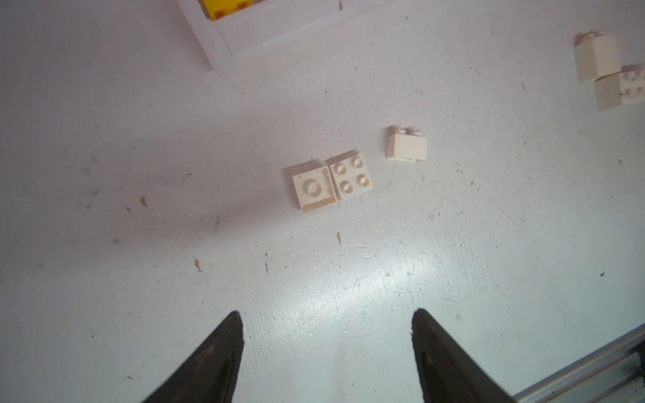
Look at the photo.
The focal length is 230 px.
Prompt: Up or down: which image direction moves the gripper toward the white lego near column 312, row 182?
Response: Up

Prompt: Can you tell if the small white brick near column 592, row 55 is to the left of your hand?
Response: No

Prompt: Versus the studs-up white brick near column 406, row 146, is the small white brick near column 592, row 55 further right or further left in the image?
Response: Right

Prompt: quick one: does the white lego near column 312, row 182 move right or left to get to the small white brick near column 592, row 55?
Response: Right

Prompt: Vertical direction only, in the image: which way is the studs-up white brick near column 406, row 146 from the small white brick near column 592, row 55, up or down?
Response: Down

